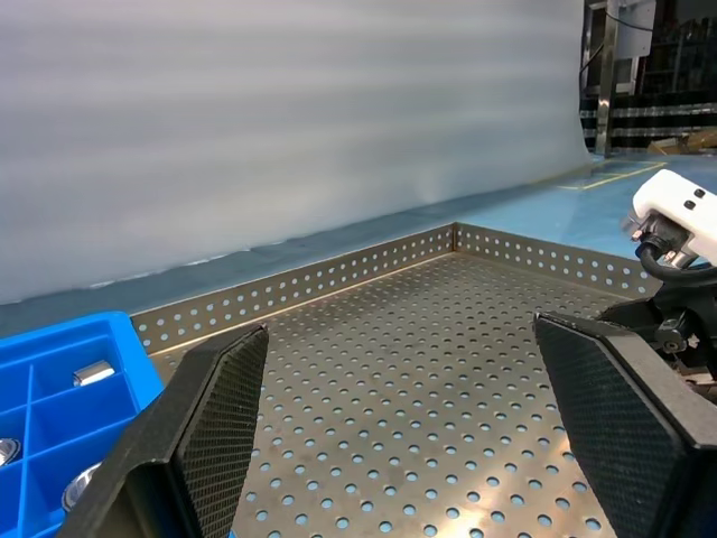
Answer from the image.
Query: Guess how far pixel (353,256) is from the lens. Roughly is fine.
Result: 20 in.
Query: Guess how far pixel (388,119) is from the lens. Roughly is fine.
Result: 30 in.
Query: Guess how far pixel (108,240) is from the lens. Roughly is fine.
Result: 23 in.
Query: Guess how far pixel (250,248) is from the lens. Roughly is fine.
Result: 27 in.
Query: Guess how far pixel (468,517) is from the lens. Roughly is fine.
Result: 8 in.
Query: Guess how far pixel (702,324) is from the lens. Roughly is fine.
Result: 9 in.
